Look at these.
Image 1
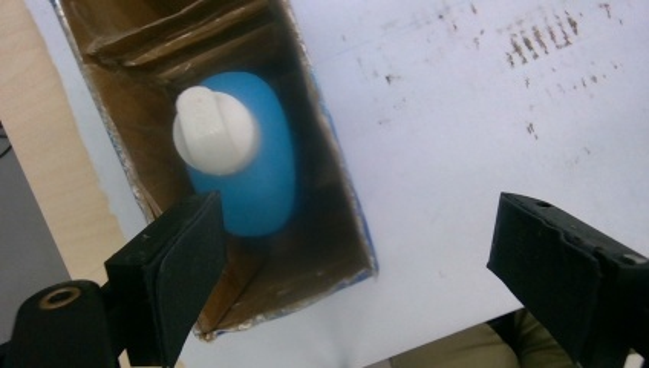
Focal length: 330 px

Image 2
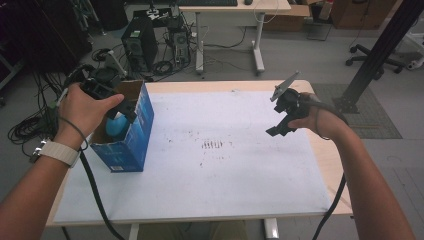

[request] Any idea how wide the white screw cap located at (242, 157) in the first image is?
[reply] Approx. 3.3 centimetres.
